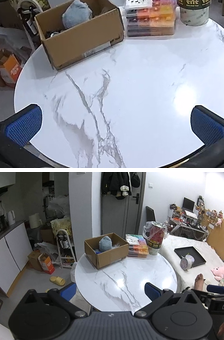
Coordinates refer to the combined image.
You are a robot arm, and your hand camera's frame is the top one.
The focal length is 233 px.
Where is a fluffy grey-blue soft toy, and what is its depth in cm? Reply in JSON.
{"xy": [77, 13], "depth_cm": 62.1}
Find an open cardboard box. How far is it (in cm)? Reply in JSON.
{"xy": [84, 44], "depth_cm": 56.9}
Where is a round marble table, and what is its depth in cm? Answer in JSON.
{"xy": [140, 88], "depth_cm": 48.4}
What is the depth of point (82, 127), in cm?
43.3
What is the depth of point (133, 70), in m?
0.533
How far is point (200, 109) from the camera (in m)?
0.119
